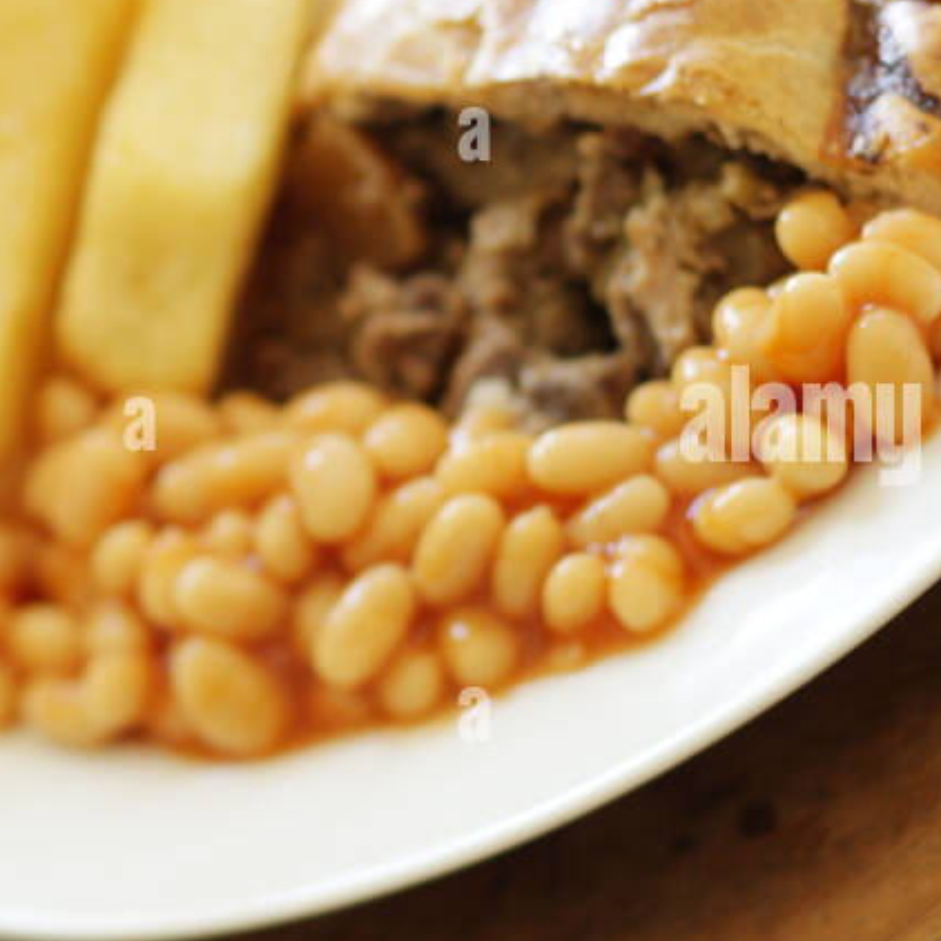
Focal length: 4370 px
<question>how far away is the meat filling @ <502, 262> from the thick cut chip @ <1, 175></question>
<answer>7.5 centimetres</answer>
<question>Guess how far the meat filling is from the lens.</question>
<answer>55.3 centimetres</answer>
